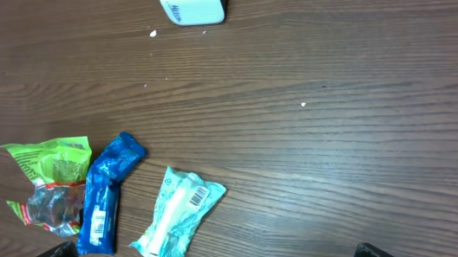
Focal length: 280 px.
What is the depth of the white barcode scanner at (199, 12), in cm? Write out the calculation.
Physical size ~ 8.9 cm
Opposite edges: (166, 12), (225, 12)
Size in the image = 225 - 166 = 59 px
Distance from the camera = focal length * physical size / size in the image = 280 * 8.9 / 59 = 42.2 cm
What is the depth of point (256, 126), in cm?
37.1
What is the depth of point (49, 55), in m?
0.533
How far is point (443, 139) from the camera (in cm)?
29.8
